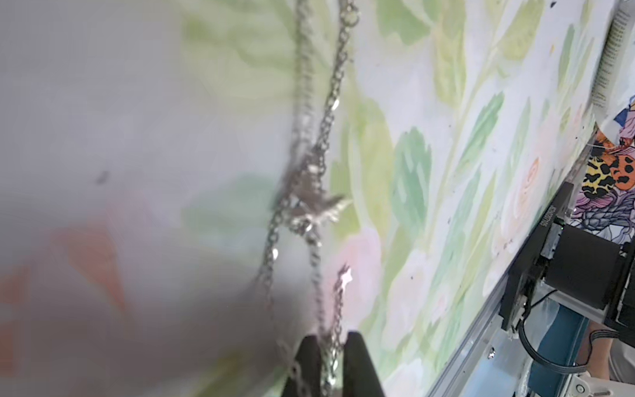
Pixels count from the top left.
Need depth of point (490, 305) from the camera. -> 31.7 cm
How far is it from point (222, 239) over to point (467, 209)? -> 14.0 cm
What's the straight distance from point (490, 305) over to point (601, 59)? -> 27.0 cm
